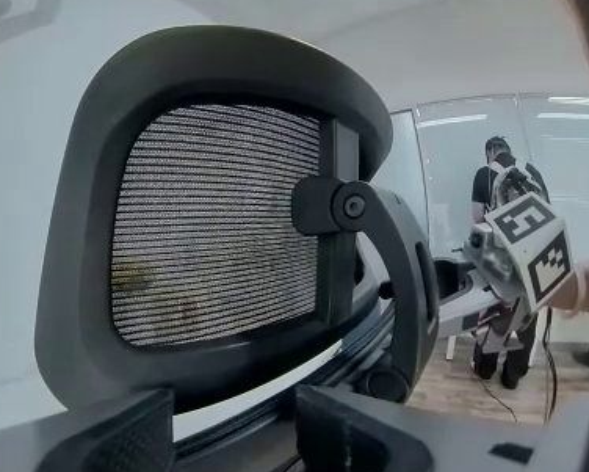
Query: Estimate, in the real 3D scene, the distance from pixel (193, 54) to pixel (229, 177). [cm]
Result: 5.5 cm
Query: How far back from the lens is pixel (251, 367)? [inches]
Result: 3.9 in
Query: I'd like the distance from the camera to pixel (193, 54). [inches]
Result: 3.0 in
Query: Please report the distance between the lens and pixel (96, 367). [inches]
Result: 2.5 in
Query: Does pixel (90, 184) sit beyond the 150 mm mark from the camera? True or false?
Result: False
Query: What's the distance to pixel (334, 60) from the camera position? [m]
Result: 0.110 m
